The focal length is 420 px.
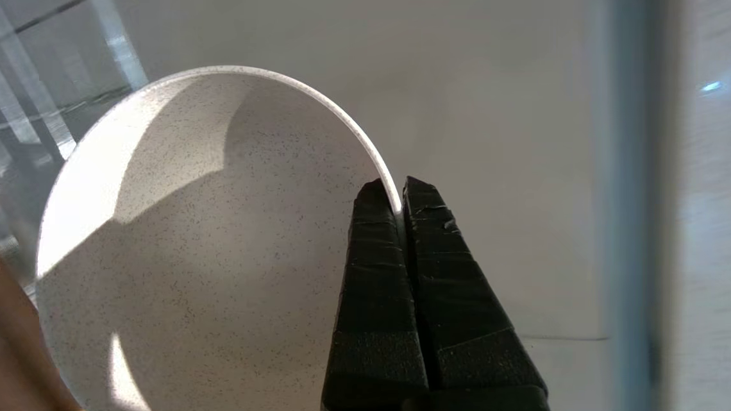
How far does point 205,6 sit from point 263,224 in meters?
0.164

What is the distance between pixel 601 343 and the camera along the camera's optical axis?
0.896 feet

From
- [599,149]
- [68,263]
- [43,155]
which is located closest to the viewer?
[68,263]

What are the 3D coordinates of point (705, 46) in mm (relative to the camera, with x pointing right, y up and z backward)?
(146, 68, -177)

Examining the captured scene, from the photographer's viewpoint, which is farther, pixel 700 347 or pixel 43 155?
pixel 43 155

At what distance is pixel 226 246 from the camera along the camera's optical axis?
7.19 inches

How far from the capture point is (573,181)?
0.758 feet

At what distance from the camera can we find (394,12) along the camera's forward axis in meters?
0.222

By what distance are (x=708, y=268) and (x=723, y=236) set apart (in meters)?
0.020

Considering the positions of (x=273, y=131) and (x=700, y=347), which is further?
(x=700, y=347)

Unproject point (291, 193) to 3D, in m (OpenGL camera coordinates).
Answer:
(-0.031, 0.005, -0.174)

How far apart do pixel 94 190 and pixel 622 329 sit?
303 mm

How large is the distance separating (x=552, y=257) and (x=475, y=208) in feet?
0.187

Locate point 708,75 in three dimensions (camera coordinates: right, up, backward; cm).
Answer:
(15.1, 5.7, -18.1)

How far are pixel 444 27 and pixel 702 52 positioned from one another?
4.52 inches

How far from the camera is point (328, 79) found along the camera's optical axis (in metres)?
0.254

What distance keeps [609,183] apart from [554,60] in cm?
7.4

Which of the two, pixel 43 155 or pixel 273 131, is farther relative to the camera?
pixel 43 155

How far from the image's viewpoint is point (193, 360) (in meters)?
0.173

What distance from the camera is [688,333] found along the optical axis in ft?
0.783

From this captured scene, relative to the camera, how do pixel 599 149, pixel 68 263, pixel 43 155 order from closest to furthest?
1. pixel 68 263
2. pixel 599 149
3. pixel 43 155

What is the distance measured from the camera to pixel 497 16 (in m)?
0.206

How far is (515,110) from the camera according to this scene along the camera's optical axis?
0.735 ft
